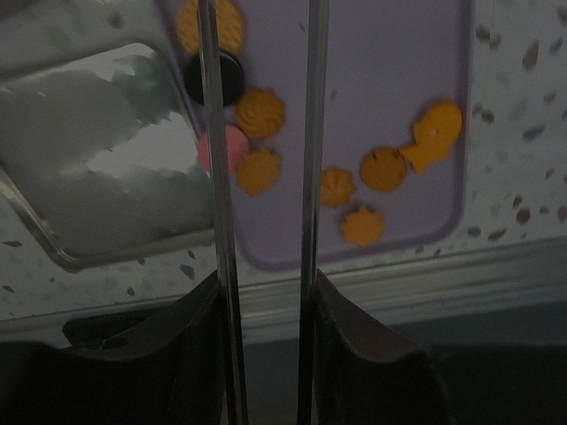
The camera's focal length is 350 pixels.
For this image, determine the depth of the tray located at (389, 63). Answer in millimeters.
About 268 mm from the camera.
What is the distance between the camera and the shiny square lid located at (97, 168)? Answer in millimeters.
It's roughly 307 mm from the lens.
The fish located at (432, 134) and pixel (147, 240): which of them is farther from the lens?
pixel (147, 240)
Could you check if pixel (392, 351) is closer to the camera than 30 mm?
no
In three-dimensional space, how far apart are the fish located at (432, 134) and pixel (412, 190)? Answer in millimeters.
About 60 mm apart.
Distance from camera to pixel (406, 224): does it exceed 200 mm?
yes
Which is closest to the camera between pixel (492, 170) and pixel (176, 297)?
Pixel (492, 170) is nearer.
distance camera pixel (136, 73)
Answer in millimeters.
It's 268 mm away.
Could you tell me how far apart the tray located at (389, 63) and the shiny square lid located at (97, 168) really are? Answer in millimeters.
It comes to 264 mm.
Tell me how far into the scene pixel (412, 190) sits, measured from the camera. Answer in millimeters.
The camera is 325 mm from pixel (412, 190).
